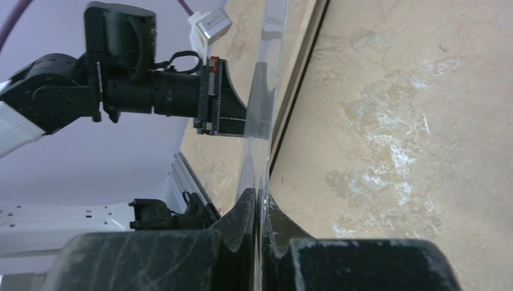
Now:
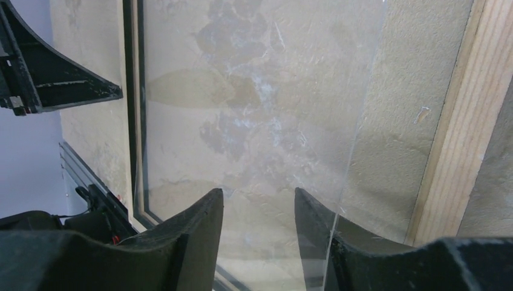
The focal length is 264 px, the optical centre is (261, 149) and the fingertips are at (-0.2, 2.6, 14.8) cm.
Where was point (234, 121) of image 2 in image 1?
[364, 176]
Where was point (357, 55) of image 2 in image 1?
[498, 154]
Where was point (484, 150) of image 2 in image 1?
out of view
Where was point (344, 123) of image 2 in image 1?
[474, 202]
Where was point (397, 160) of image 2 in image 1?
out of view
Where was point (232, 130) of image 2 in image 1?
[360, 182]
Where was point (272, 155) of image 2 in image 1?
[395, 211]
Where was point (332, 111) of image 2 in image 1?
[465, 190]
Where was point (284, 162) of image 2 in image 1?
[407, 219]
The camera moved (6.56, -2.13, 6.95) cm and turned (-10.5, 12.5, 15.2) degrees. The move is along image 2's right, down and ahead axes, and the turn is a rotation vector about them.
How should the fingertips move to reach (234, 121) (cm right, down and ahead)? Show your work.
Match in image 1: (364, 176)
Lens distortion: small
With the camera's turn undone = (364, 176) rotated by (10.5, -12.5, -15.2) degrees = (300, 109)
Parallax in x = 300 − 234 = 66 px
Pixels from centre = 300 − 261 = 39 px
Depth = (focal length × move right − pixels from centre × move ahead) ÷ parallax = (264 × 6.56 − 39 × 6.95) ÷ 66 = (1731.84 − 271.05) ÷ 66 = 1460.79 ÷ 66 = 22.1 cm
Right of the camera = (x − centre x) × depth ÷ focal length = (234 − 261) × 22.1 ÷ 264 = -2.3 cm
Down from the camera = (y − centre y) × depth ÷ focal length = (121 − 149) × 22.1 ÷ 264 = -2.3 cm
Offset = (right, down, depth) − fingertips = (-2.3, -2.3, 22.1) − (-0.2, 2.6, 14.8) = (-2.1, -4.9, 7.3) cm
Would closing now pinch that exact spot? no
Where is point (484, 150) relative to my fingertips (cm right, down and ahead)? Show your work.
Match in image 1: out of view, so can't triangulate
Depth ≈ 11.7 cm
Right of the camera = (x − centre x) × depth ÷ focal length = (484 − 261) × 11.7 ÷ 264 = 9.9 cm
Down from the camera = (y − centre y) × depth ÷ focal length = (150 − 149) × 11.7 ÷ 264 = 0.0 cm
Offset = (right, down, depth) − fingertips = (9.9, 0.0, 11.7) − (-0.2, 2.6, 14.8) = (10.1, -2.6, -3.1) cm
Would closing now pinch that exact spot? no
